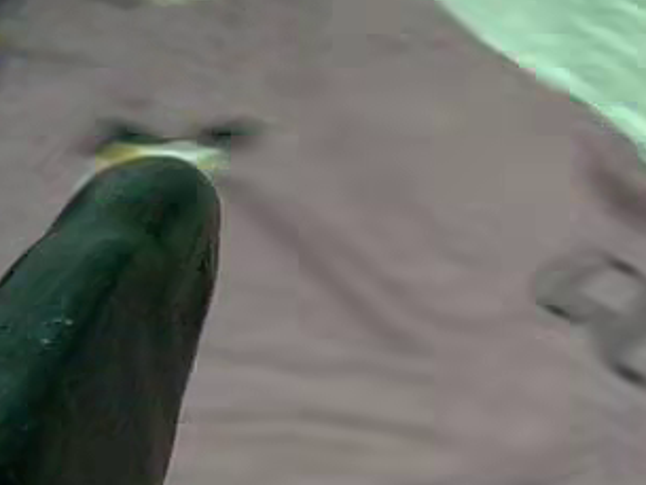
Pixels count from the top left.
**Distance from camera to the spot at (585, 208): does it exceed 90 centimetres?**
nope

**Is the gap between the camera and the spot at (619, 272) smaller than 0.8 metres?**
yep

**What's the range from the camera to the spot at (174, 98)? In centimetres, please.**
72.0 centimetres

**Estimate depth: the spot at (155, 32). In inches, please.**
34.9 inches

